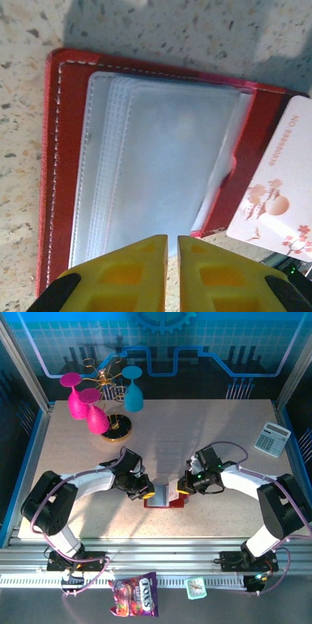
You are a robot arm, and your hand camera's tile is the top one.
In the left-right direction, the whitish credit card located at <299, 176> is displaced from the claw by 6.5 cm to the right.
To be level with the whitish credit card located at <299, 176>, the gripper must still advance 4.4 cm.
